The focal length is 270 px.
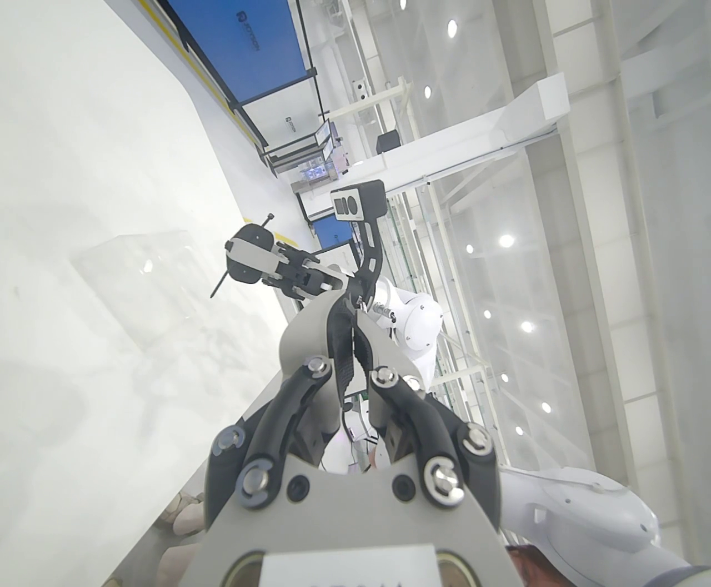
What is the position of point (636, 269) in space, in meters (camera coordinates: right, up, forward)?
(3.148, 0.447, 2.665)

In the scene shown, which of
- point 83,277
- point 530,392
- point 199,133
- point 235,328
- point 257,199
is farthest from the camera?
point 530,392

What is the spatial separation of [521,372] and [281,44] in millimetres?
5345

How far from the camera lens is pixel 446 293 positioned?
5.067 metres

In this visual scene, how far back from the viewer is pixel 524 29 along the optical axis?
105.07 inches

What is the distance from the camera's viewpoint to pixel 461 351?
5.125 metres

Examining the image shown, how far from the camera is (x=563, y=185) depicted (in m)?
3.021

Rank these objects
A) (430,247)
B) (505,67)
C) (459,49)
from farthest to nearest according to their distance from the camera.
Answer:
(430,247) → (459,49) → (505,67)

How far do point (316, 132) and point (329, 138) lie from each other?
0.206m

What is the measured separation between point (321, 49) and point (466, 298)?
490.0 cm

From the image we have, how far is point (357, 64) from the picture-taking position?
4134 millimetres

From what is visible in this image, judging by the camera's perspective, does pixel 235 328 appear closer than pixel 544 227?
Yes

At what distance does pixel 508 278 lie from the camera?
156.12 inches

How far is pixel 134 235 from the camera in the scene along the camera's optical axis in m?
0.251

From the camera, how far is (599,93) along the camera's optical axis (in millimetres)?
2476

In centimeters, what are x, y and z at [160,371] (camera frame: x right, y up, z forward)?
(-17.3, -5.6, 22.6)

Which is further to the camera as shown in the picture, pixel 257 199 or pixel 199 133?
pixel 257 199

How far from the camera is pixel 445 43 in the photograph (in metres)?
3.464

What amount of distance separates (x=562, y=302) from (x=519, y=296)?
0.567 meters

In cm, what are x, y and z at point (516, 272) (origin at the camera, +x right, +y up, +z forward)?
(252.8, 57.9, 380.0)

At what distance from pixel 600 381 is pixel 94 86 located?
4827 millimetres

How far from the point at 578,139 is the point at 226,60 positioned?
138.68 inches

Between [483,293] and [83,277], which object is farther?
[483,293]
